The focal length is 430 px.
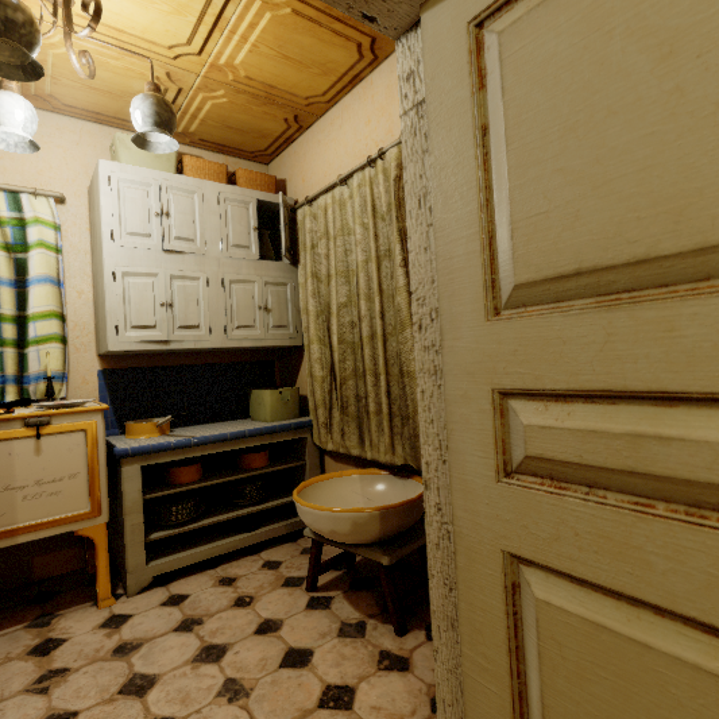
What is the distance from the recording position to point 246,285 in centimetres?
299

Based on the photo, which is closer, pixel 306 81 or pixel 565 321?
pixel 565 321

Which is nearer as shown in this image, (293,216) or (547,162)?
(547,162)

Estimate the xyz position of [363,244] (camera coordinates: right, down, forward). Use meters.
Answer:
(0.02, -0.68, 2.54)

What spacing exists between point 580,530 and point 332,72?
2703 millimetres

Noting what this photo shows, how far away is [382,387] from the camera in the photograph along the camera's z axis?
2.44 m

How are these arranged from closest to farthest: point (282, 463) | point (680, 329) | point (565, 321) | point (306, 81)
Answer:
1. point (680, 329)
2. point (565, 321)
3. point (306, 81)
4. point (282, 463)

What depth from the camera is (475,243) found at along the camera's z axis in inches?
39.5

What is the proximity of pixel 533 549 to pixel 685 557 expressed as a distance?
280mm

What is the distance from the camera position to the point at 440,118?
107cm

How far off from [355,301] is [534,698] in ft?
6.83

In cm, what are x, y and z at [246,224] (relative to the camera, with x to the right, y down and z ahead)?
(-79, -95, 299)

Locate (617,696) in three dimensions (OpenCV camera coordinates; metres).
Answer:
(0.47, 0.62, 0.81)

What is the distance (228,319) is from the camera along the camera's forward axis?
2.90 metres

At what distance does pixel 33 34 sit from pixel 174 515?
236cm

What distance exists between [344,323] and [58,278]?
1803 mm

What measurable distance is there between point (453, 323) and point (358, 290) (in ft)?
5.11

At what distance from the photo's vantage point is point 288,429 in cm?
294

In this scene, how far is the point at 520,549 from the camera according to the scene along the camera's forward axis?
95 cm

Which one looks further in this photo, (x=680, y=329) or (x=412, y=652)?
(x=412, y=652)

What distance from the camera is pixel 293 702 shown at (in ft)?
5.16

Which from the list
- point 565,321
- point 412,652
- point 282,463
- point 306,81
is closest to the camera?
point 565,321

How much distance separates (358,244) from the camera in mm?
2551
